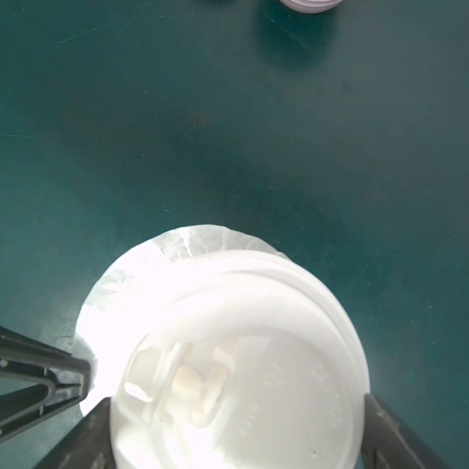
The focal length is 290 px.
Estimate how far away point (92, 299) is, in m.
0.132
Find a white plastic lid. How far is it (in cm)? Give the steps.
Location: (238, 403)
Edge pixels: (120, 383), (368, 381)
Apparent size = sqrt((368 - 120)**2 + (383 - 381)**2) = 248 px
True size ~ 7.8 cm
Depth = focal length * true size / apparent size = 290 * 7.8 / 248 = 9.1 cm
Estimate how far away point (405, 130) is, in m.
0.332
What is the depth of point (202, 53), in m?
0.328
